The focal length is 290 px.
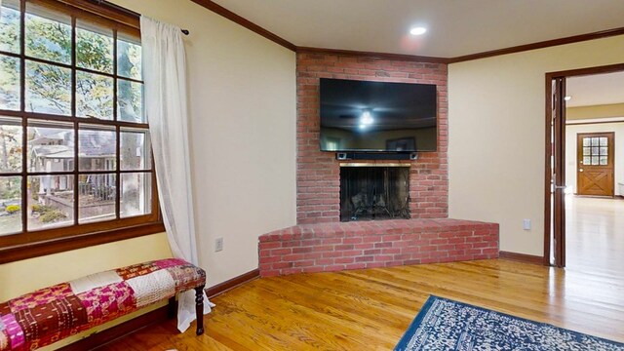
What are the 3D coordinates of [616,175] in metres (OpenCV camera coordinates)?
(9.34, 0.01, 8.77)

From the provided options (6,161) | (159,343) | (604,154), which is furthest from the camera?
(604,154)

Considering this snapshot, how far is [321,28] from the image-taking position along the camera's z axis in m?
2.87

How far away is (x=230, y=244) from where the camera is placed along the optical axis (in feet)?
8.79

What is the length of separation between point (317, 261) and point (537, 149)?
2.81 m

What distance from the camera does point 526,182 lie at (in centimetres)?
334

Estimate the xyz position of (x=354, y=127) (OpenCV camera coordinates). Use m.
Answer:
(0.51, -0.58, 3.43)

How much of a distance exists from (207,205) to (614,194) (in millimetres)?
11981

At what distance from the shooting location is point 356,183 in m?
3.77

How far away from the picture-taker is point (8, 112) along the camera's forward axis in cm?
151

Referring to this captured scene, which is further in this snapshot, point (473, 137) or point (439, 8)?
point (473, 137)

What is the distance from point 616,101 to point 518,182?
5.50 meters

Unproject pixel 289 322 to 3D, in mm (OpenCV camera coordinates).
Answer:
(-168, 1077, 2102)

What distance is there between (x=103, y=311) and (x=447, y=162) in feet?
12.3

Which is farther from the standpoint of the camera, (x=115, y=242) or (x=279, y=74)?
(x=279, y=74)

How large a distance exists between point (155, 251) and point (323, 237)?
1614 mm

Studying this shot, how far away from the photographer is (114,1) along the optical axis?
187 centimetres

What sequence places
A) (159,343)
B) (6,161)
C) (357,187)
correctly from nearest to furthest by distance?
(6,161) → (159,343) → (357,187)

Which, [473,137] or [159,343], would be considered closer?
[159,343]

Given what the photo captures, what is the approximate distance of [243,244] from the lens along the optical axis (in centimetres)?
280

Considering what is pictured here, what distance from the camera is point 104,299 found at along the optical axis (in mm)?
1492

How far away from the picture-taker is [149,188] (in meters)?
2.15

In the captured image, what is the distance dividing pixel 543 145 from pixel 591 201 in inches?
285
